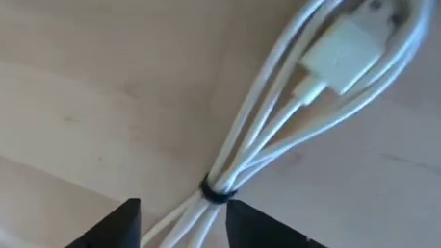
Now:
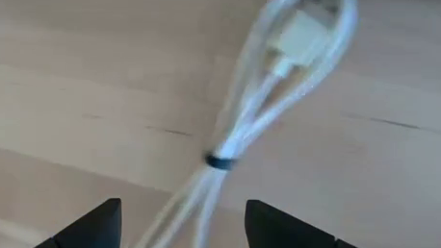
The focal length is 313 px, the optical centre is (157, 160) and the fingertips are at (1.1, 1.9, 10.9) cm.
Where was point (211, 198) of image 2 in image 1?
[203, 228]
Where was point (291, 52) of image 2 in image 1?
[325, 72]
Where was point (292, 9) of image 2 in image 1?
[337, 13]
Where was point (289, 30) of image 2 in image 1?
[329, 43]
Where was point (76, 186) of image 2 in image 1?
[52, 195]
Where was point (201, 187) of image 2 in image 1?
[194, 217]
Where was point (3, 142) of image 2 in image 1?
out of view
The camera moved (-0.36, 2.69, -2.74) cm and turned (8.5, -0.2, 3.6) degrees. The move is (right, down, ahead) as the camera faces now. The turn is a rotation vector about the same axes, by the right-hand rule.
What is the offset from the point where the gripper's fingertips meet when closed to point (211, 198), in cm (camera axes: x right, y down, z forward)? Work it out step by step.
Same point in image 1: (203, 228)
Lens distortion: small
Corrected for the turn = (203, 228) rotated by (-8.5, 0.2, -3.6) degrees = (212, 275)
Disparity in y = 275 - 198 = 77 px
Pixels from centre = 275 - 160 = 115 px
Depth = (focal length * move down - pixels from centre * move ahead) / disparity = (313 * 2.69 - 115 * (-2.74)) / 77 = (841.97 - (-315.1)) / 77 = 1157.07 / 77 = 15.0 cm
Right of the camera = (x - centre x) * depth / focal length = (211 - 157) * 15.0 / 313 = 2.6 cm
Down from the camera = (y - centre y) * depth / focal length = (198 - 160) * 15.0 / 313 = 1.8 cm
From the fingertips = (right, down, depth) - fingertips = (2.6, 1.8, 15.0) - (1.1, 1.9, 10.9) = (1.5, -0.1, 4.1) cm
If I closed now, would that point be between the fingertips? no
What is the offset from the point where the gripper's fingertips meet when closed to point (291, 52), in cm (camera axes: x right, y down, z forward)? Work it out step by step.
Same point in image 1: (325, 72)
Lens distortion: small
Corrected for the turn = (325, 72) rotated by (-8.5, 0.2, -3.6) degrees = (317, 110)
Disparity in y = 110 - 52 = 58 px
Pixels from centre = 110 - 160 = -50 px
Depth = (focal length * move down - pixels from centre * move ahead) / disparity = (313 * 2.69 - (-50) * (-2.74)) / 58 = (841.97 - 137) / 58 = 704.97 / 58 = 12.2 cm
Right of the camera = (x - centre x) * depth / focal length = (291 - 157) * 12.2 / 313 = 5.2 cm
Down from the camera = (y - centre y) * depth / focal length = (52 - 160) * 12.2 / 313 = -4.2 cm
From the fingertips = (right, down, depth) - fingertips = (5.2, -4.2, 12.2) - (1.1, 1.9, 10.9) = (4.1, -6.1, 1.3) cm
If I closed now, would that point be between the fingertips? no
